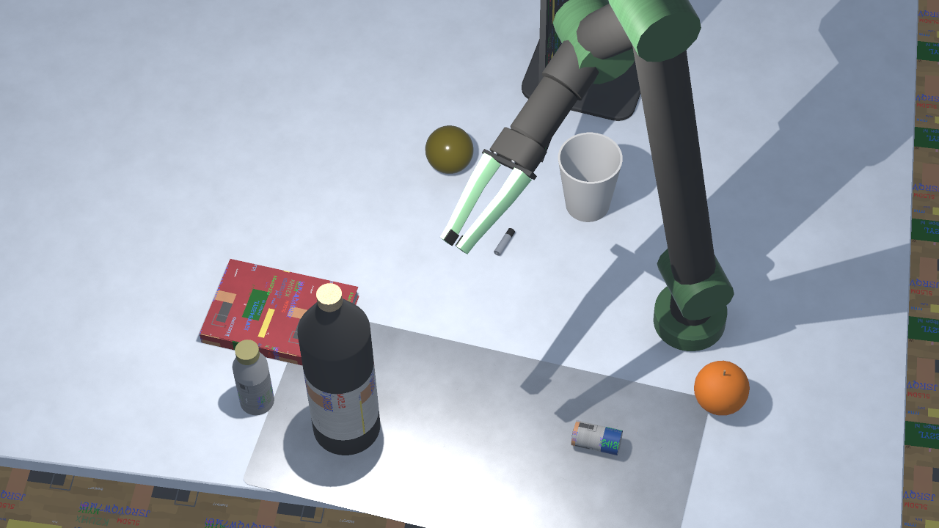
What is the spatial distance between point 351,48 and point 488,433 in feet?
2.260

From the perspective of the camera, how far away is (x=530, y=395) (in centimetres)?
260.1

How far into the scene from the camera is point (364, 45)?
294.9 cm

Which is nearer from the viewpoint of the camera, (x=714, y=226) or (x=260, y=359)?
(x=260, y=359)

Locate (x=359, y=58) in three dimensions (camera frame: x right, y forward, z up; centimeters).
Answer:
(-16.4, 293.5, 30.5)

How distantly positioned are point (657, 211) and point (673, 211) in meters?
0.379

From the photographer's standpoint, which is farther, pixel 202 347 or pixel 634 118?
pixel 634 118

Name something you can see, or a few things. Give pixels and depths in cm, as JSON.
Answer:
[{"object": "cup", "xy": [589, 174], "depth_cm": 277.1}, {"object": "bottle", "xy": [252, 378], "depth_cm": 251.7}]

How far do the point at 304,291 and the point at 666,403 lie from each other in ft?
1.672

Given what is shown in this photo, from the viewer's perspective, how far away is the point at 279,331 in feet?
8.652

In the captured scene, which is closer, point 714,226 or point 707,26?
point 714,226

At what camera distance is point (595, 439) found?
2528 mm

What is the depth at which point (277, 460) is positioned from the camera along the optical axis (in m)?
2.551

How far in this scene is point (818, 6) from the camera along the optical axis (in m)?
2.978

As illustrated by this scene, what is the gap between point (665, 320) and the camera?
2.624 m

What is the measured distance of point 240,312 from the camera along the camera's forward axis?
2.655 meters

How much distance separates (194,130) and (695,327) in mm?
788

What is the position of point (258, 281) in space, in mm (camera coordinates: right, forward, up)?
(-286, 2683, -23)
